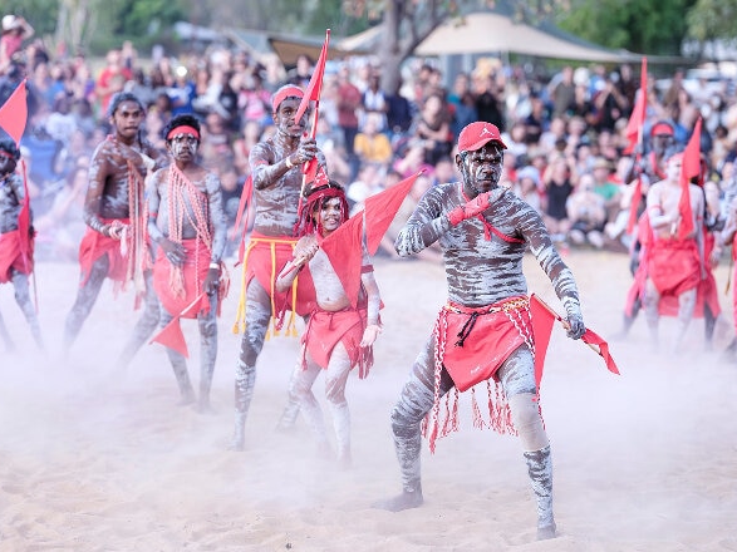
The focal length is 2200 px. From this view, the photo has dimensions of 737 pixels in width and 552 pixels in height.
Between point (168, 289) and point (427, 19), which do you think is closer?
point (168, 289)

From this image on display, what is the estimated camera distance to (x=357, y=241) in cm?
1177

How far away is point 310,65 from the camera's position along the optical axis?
3616 cm

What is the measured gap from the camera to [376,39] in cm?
4584

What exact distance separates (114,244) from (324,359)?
4.22m

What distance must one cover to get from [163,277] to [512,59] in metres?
54.4

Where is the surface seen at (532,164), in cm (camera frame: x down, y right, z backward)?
(-166, 245, -3286)

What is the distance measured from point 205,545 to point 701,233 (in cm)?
870

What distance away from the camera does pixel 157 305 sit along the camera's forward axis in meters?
15.1

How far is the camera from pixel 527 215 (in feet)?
33.3

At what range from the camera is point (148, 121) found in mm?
30498

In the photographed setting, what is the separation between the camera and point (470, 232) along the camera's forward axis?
10311 millimetres

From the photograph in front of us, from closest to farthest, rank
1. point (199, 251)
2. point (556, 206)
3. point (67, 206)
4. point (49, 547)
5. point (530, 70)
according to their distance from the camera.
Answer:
point (49, 547) < point (199, 251) < point (67, 206) < point (556, 206) < point (530, 70)

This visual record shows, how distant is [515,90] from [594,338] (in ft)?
130

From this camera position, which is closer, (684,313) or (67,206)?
(684,313)

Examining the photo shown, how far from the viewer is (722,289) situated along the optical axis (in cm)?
2495

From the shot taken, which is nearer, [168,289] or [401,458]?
[401,458]

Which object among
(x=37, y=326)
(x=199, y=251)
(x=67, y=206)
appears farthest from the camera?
(x=67, y=206)

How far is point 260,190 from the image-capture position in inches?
519

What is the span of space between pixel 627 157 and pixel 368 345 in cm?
2054

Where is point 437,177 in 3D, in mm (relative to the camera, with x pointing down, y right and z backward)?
(-1323, 927, -29590)

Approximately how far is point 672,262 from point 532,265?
359 inches

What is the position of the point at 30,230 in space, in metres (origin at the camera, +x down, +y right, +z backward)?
(-0.34, -2.54, -16.56)
